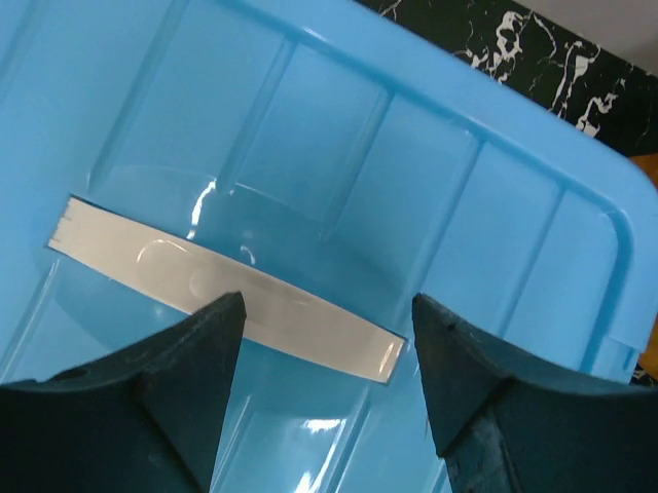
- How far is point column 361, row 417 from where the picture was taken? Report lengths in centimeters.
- around 15.2 cm
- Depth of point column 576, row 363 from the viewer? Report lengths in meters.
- around 0.172 m
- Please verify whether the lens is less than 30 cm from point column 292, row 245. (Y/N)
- Y
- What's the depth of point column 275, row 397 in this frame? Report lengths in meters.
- around 0.148 m
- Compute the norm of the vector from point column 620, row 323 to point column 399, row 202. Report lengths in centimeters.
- around 11.3 cm
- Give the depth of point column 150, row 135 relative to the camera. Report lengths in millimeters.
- around 141 mm
